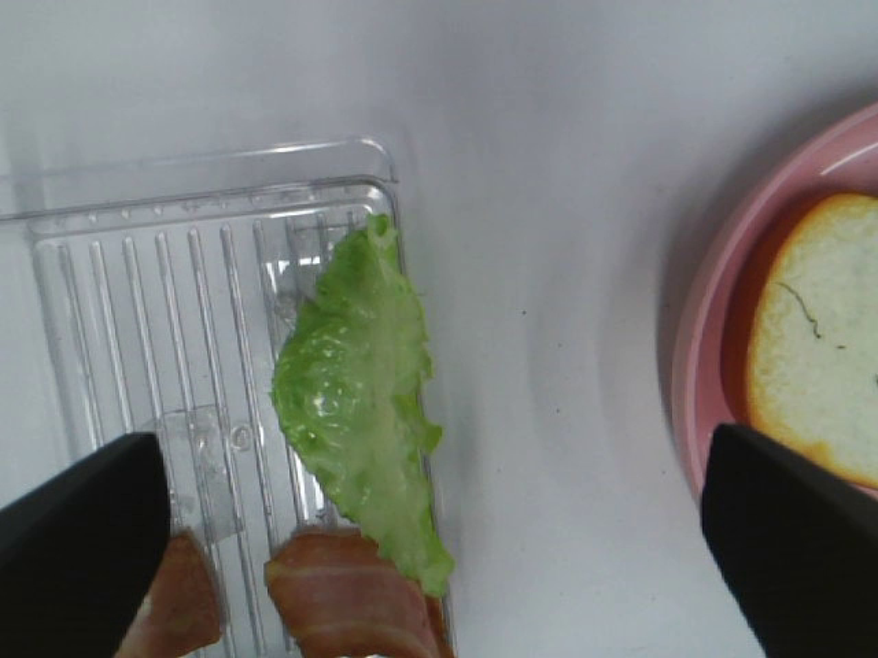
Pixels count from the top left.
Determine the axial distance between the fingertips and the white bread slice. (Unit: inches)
4.1

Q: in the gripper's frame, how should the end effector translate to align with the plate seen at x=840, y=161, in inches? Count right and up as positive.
5.5, 1.3

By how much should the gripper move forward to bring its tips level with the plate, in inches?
5.1

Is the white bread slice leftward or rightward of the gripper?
right

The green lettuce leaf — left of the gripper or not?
Yes.

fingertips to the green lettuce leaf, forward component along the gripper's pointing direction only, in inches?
4.1

